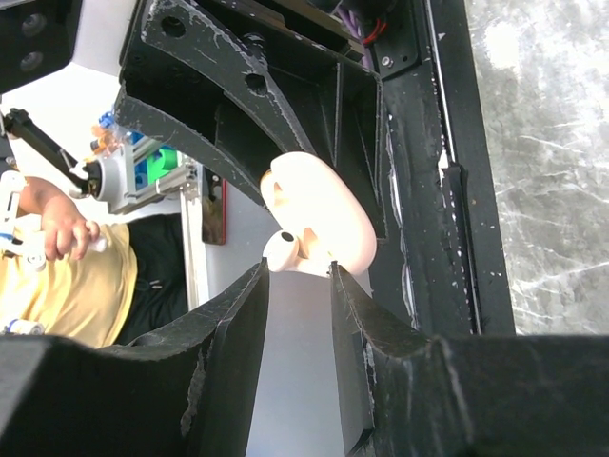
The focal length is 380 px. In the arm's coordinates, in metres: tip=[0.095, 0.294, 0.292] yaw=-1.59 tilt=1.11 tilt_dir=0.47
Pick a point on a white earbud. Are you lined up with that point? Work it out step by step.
White earbud: at (282, 249)
Going straight down, the gripper lands at: (513, 253)
Error right in the picture ≈ -0.003 m
Error up in the picture ≈ 0.009 m
Picture right, in the arm's axes = (cos(yaw), sin(yaw)) = (cos(-1.59), sin(-1.59)) = (-0.019, -1.000)
Picture up, in the arm's axes = (-sin(yaw), cos(yaw)) = (1.000, -0.019)
Move = error right × picture right + error up × picture up = -0.003 × (-0.019, -1.000) + 0.009 × (1.000, -0.019) = (0.009, 0.003) m
Target = tip + move = (0.095, 0.294) + (0.009, 0.003) = (0.104, 0.297) m
Distance to move = √(0.009² + 0.003²) = 0.009 m
Lined up (within 0.02 m)? 0.009 < 0.02, so yes
